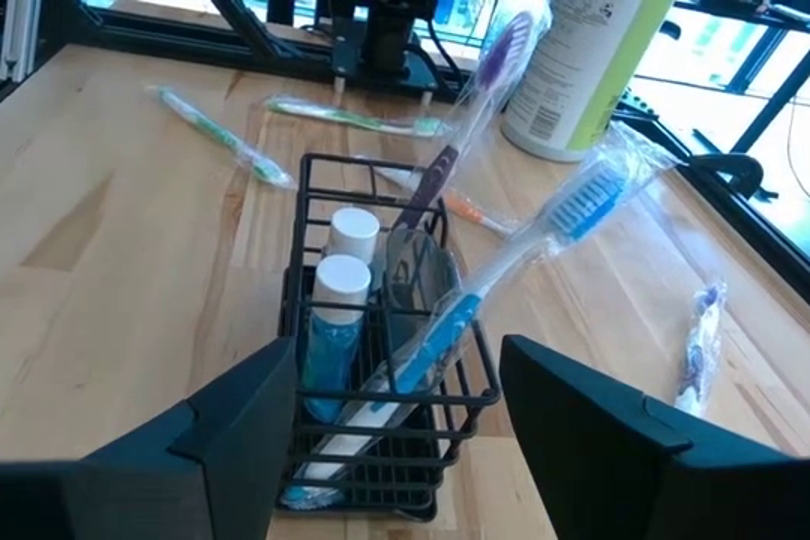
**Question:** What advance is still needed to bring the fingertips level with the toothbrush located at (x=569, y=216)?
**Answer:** 5.4 cm

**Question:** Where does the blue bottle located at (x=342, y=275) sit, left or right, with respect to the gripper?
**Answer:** left

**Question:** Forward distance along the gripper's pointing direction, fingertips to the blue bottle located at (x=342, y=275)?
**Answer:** 9.1 cm

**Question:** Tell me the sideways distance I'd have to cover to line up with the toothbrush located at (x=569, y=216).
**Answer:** 5.5 cm to the right

